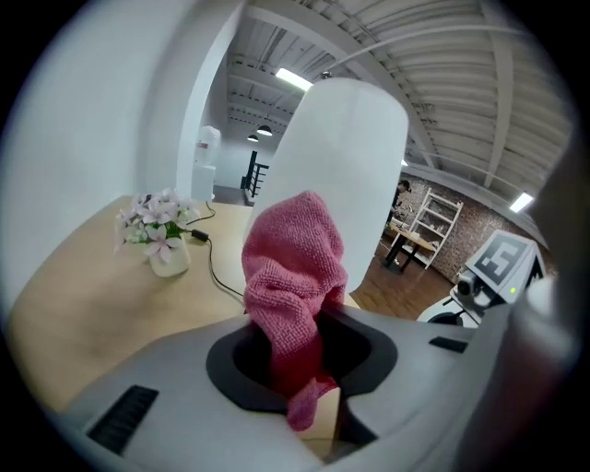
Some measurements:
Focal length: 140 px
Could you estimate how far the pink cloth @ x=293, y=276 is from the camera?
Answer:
Around 7.5 centimeters.
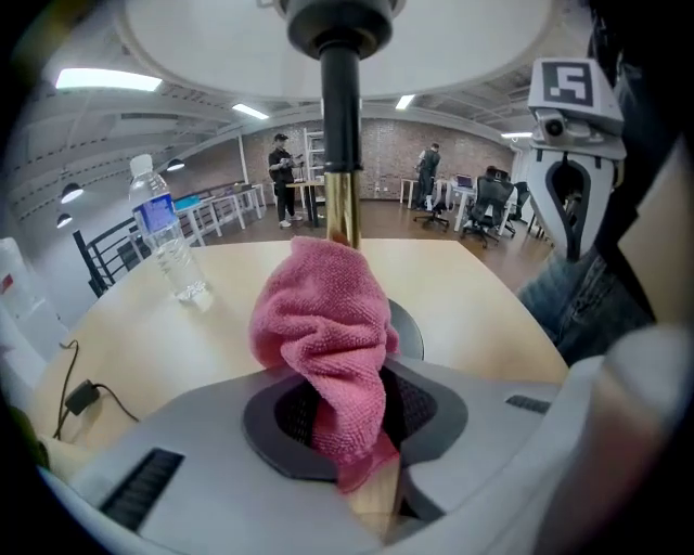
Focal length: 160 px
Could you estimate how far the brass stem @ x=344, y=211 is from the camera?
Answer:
Around 7.0 centimeters.
